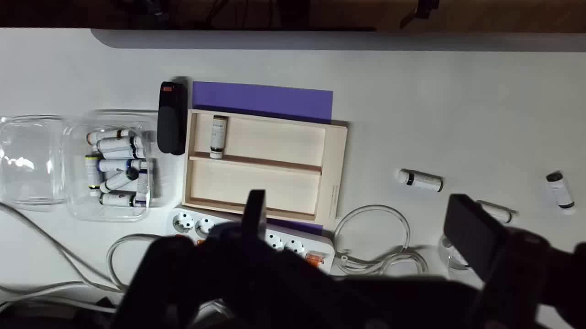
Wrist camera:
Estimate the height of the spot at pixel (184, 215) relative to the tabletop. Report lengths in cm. Roughly 2.4 cm.
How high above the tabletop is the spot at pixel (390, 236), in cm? Roughly 0.0 cm.
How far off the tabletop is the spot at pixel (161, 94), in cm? Roughly 3.1 cm.
